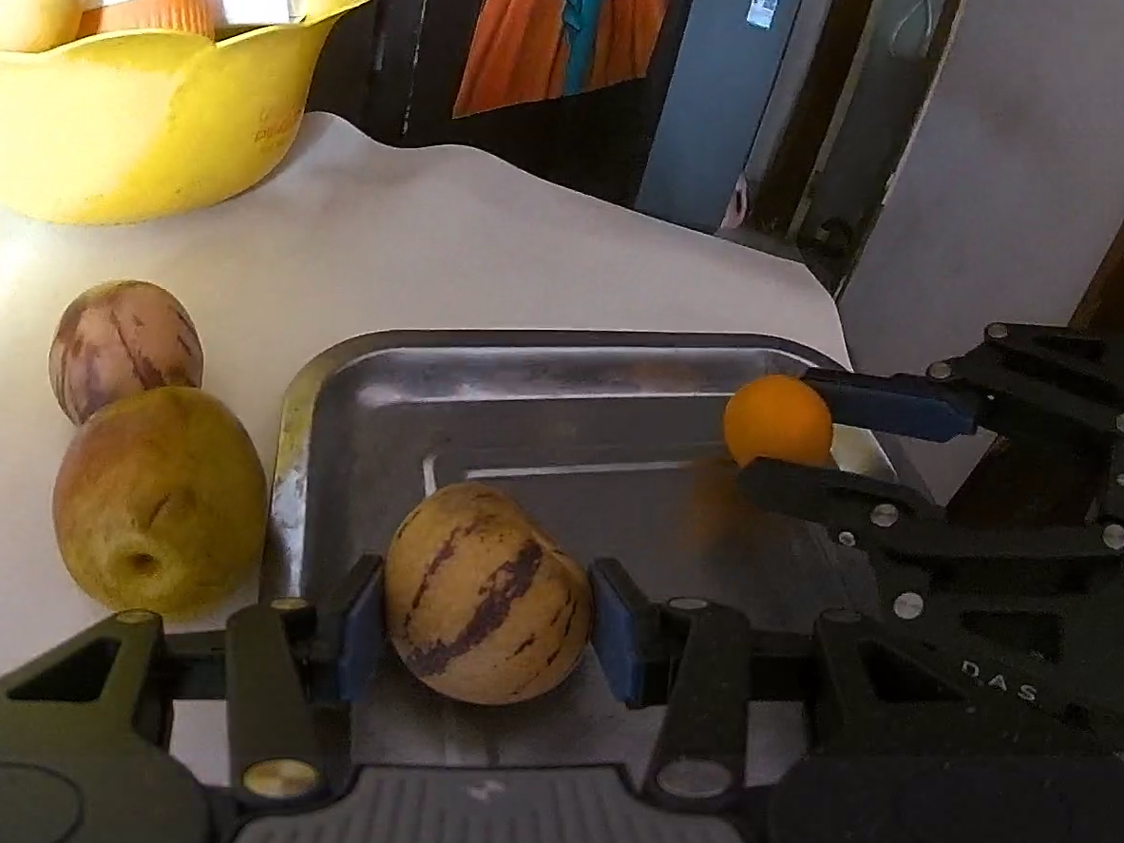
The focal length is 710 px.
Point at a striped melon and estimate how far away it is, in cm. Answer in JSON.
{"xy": [488, 608], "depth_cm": 12.4}
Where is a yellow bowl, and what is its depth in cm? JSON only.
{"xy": [113, 127], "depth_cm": 22.2}
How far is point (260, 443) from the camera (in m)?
0.203
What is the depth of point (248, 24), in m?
0.289
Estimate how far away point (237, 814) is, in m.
0.053
